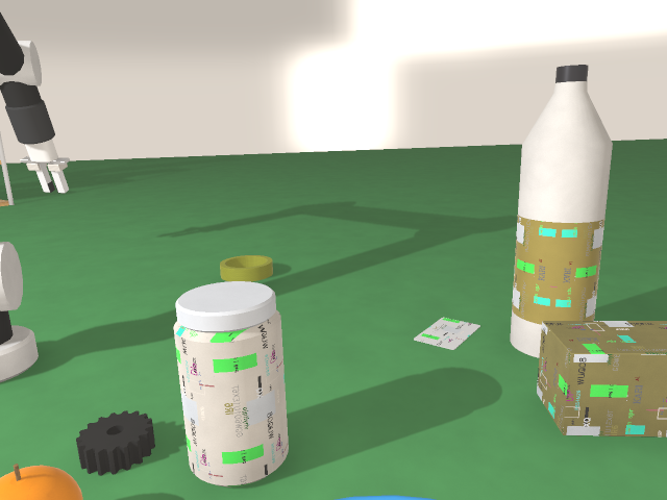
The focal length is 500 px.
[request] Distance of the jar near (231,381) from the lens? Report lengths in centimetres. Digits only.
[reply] 34.5
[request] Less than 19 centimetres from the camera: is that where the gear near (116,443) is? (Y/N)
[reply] N.
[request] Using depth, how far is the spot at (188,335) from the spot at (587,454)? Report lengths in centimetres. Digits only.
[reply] 32.3
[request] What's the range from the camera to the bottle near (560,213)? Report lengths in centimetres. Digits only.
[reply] 51.3
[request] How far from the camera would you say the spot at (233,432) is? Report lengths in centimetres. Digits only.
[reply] 35.5
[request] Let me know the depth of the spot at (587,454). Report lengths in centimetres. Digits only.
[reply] 39.6
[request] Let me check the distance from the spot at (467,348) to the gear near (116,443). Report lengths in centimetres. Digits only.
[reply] 38.3
